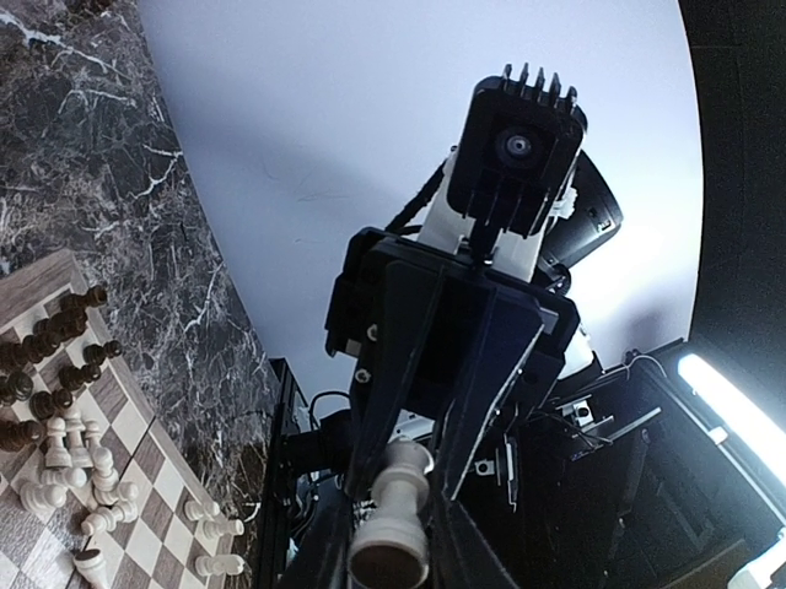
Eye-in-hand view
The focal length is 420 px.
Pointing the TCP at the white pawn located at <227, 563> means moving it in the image down.
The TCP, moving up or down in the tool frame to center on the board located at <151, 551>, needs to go 15.8 centimetres down.
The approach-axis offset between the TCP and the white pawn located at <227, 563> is 9.2 centimetres.
